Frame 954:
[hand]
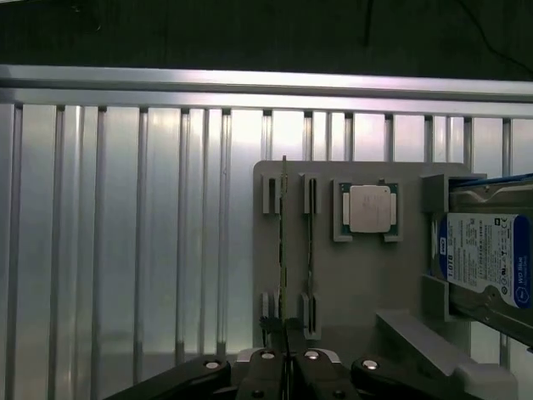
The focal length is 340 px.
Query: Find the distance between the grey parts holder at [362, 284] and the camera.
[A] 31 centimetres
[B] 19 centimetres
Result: [A] 31 centimetres
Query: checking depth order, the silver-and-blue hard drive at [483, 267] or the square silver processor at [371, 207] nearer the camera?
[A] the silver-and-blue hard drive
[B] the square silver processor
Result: [A] the silver-and-blue hard drive
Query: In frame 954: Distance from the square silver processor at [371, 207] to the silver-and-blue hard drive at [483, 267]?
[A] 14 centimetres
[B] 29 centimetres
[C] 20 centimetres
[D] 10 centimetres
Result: [D] 10 centimetres
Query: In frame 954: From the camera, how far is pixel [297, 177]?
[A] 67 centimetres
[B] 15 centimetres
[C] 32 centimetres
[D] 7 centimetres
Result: [C] 32 centimetres
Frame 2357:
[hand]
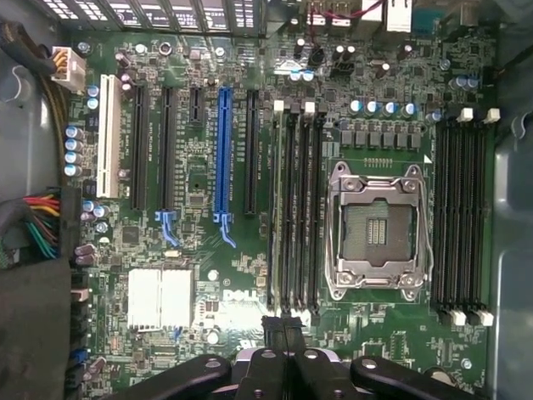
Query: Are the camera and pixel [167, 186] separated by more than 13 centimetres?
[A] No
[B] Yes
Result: [B] Yes
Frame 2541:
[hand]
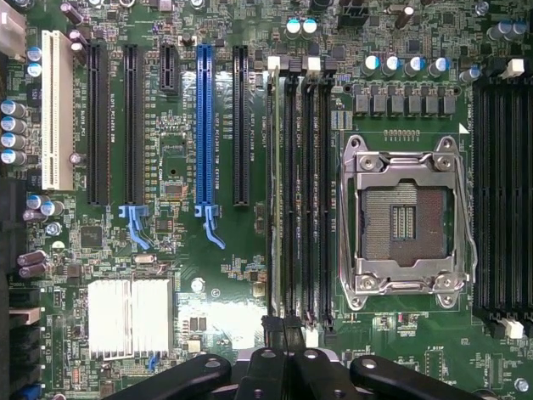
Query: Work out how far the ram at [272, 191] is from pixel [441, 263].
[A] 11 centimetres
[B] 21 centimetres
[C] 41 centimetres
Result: [A] 11 centimetres
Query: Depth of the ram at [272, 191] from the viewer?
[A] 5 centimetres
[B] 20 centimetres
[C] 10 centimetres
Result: [B] 20 centimetres
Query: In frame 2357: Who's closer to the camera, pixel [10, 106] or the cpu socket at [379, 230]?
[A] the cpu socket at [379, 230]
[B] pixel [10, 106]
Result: [B] pixel [10, 106]
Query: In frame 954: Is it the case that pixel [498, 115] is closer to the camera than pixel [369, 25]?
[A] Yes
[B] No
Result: [A] Yes
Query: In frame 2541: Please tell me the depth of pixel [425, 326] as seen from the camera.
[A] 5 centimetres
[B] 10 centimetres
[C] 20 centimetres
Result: [C] 20 centimetres
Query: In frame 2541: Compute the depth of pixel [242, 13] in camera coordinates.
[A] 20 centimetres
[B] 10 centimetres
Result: [A] 20 centimetres
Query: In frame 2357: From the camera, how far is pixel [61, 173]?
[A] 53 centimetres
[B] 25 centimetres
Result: [B] 25 centimetres
